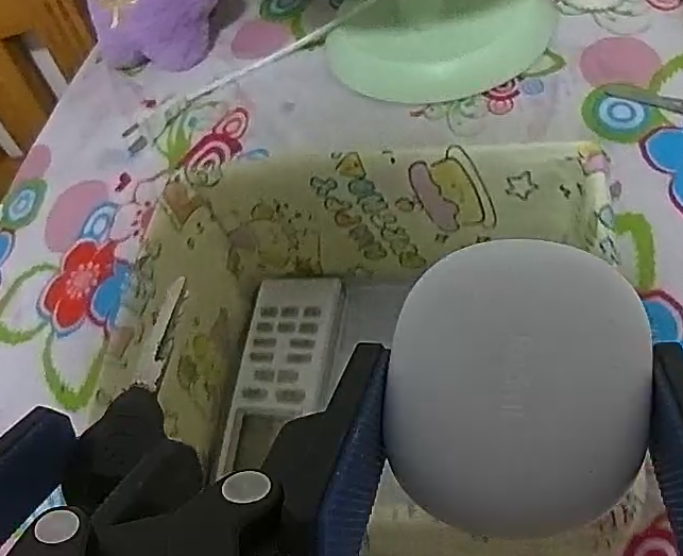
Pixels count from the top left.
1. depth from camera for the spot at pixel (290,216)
About 0.305 m.
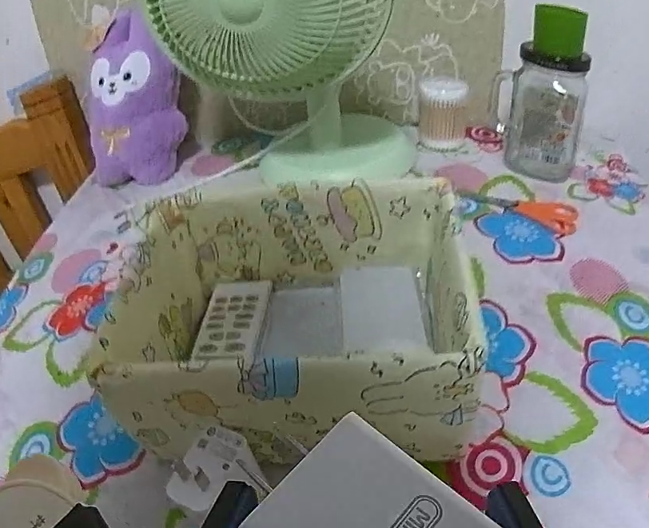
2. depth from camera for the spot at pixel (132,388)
About 0.220 m.
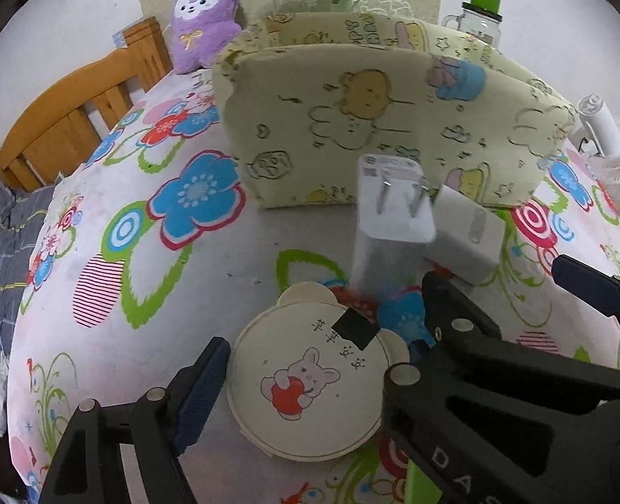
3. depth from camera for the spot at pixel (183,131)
About 0.234 m.
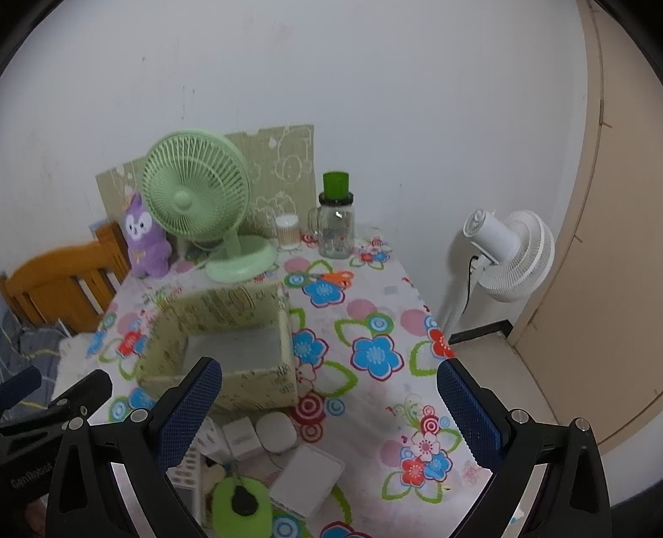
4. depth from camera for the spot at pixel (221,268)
About 0.539 m.
